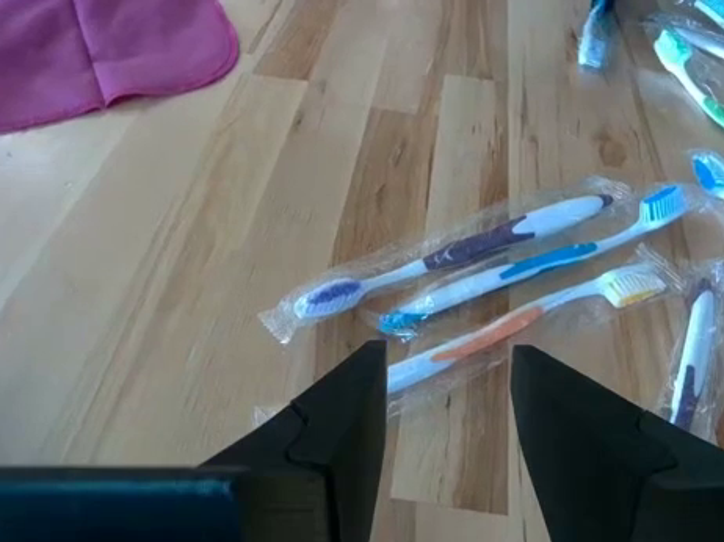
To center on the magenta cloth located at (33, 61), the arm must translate left.
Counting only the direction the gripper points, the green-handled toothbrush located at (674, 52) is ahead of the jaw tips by 0.316 meters.
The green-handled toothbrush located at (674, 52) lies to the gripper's right.
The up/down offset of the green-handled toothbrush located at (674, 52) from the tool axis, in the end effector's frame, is 0.091 meters up.
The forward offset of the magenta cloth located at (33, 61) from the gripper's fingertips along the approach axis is 0.240 meters.
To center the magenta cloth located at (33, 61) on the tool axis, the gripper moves 0.239 meters left and 0.080 meters up.
